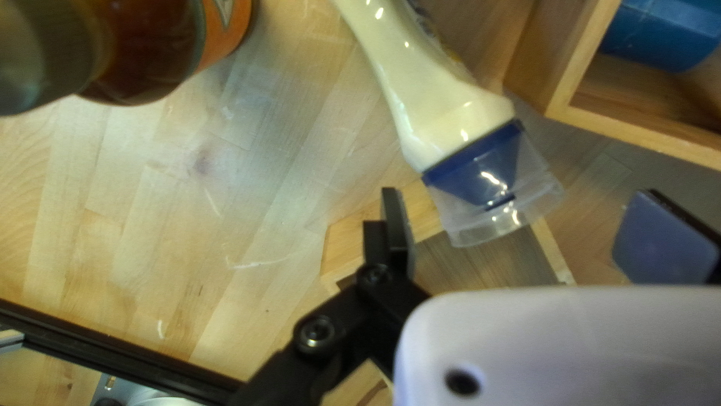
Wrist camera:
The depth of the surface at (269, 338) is 33.8 cm.
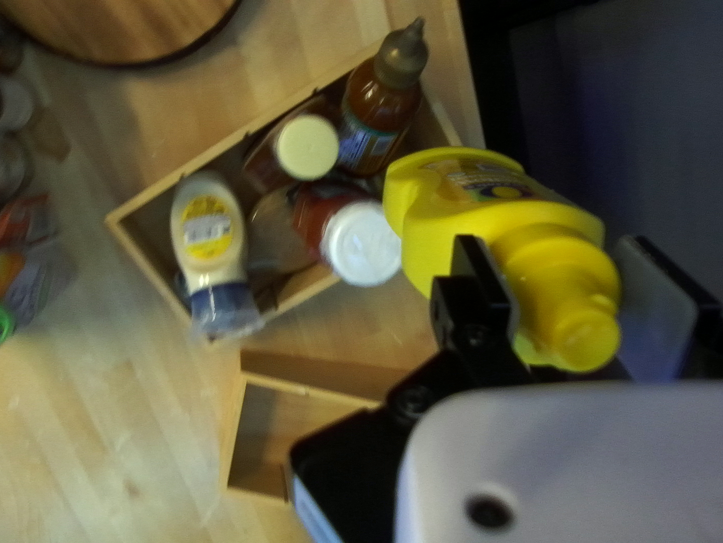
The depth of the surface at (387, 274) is 33.8 cm.
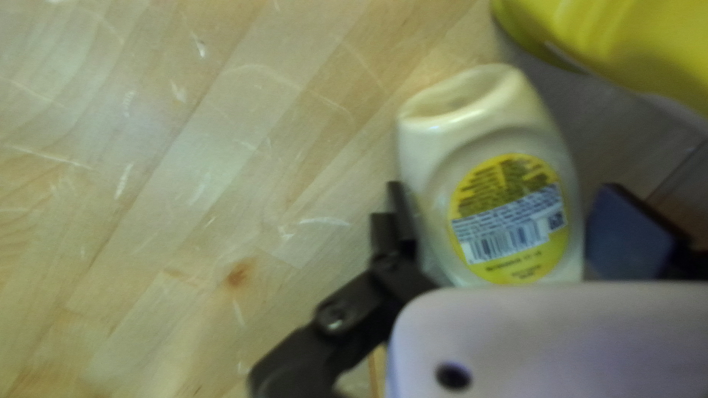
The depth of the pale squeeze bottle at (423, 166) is 13.2 cm.
